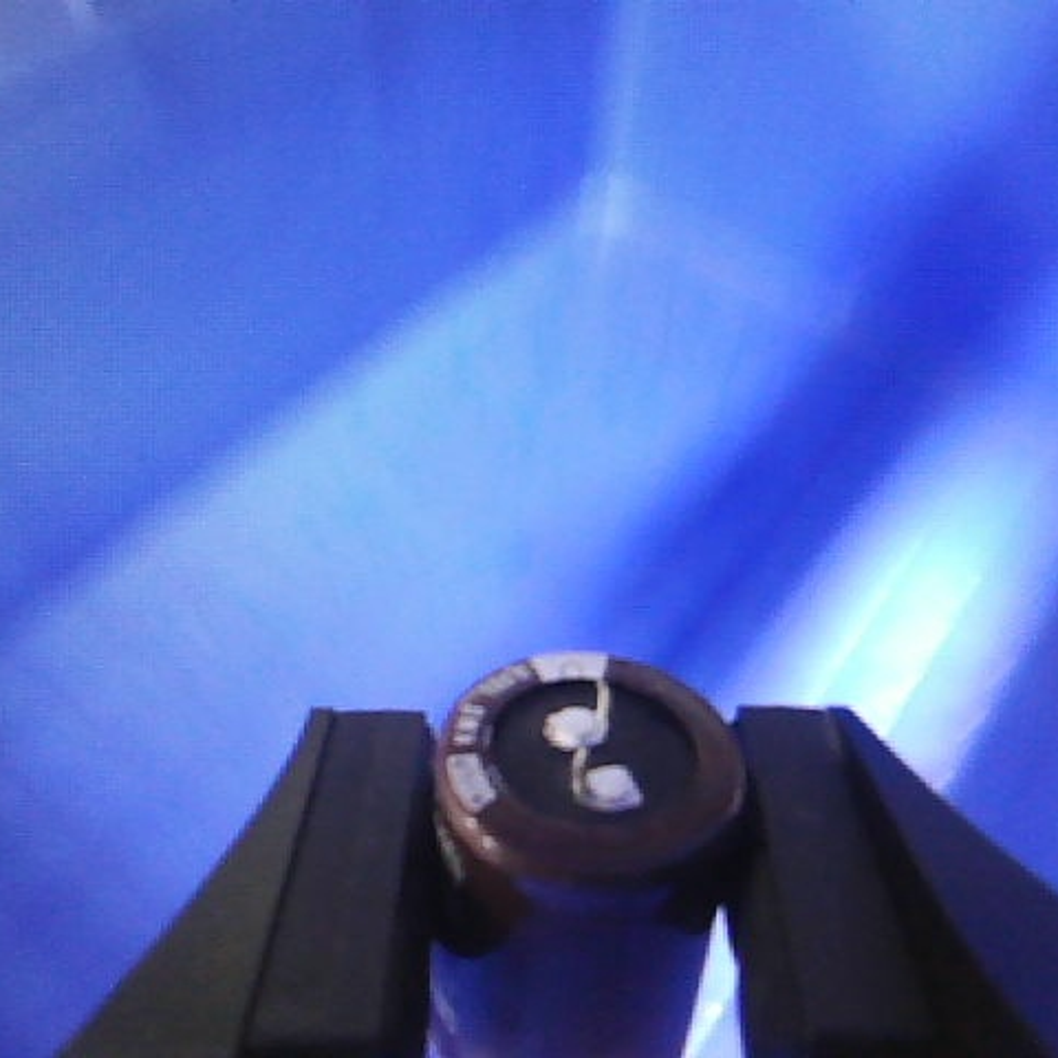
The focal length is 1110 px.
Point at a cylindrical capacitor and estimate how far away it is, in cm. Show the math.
Location: (591, 781)
Endpoints: (444, 853), (724, 859)
Size in pixels = √((724 − 444)² + (859 − 853)²) = 280 px
True size ≈ 2.3 cm
Distance from the camera = focal length × true size ÷ size in pixels = 1110 × 2.3 ÷ 280 = 9.1 cm
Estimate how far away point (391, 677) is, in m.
0.305
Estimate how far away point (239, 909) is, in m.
0.080
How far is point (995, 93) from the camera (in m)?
0.337
